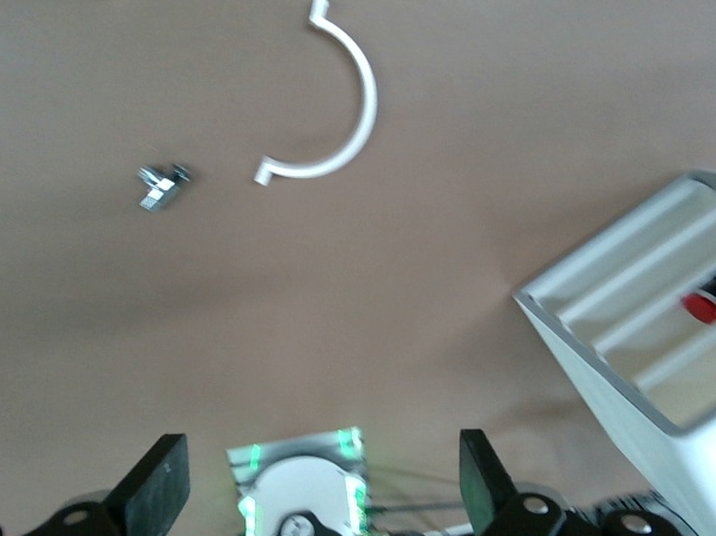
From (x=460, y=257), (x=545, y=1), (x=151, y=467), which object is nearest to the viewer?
(x=151, y=467)

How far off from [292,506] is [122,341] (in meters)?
0.32

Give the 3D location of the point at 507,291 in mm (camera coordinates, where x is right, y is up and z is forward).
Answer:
(200, -31, 624)

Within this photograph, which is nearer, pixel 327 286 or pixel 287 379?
pixel 327 286

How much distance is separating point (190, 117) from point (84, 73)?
0.347 ft

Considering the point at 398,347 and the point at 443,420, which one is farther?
the point at 443,420

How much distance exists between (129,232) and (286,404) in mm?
306

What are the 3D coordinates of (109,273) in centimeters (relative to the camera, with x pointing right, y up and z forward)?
(-28.8, -0.6, 53.4)

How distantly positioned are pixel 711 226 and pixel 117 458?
804 millimetres

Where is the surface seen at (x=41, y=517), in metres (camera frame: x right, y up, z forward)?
(-0.453, -0.357, 0.657)

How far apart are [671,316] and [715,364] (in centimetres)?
8.0

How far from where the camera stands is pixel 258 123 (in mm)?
495

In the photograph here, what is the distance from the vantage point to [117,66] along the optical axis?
0.46 meters

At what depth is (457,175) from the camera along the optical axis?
550 mm

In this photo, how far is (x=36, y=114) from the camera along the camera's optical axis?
1.508 feet

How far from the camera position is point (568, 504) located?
81.6 cm

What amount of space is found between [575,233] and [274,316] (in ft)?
1.32

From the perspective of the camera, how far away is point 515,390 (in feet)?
2.28

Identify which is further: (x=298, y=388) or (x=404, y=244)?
(x=298, y=388)

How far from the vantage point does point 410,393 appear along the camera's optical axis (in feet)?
2.19

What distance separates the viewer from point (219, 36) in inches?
18.02

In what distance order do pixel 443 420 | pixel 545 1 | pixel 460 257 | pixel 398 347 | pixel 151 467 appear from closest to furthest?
1. pixel 151 467
2. pixel 545 1
3. pixel 460 257
4. pixel 398 347
5. pixel 443 420

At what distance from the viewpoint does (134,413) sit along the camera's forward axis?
2.007 ft
